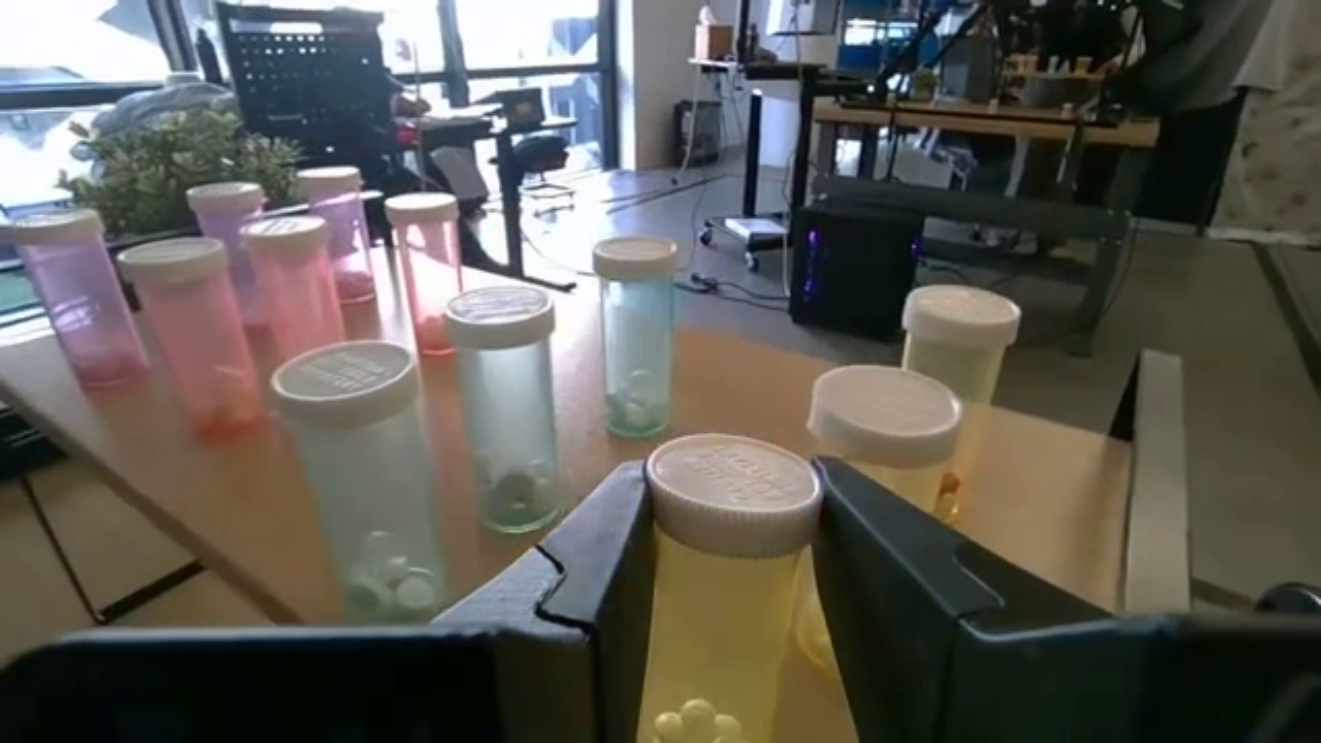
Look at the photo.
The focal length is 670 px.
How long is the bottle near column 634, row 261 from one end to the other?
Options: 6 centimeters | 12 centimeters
6 centimeters
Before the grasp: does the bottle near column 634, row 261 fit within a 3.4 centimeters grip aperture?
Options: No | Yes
Yes
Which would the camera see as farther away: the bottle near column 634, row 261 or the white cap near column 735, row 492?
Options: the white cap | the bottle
the bottle
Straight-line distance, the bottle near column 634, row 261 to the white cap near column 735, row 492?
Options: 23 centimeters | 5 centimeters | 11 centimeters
11 centimeters
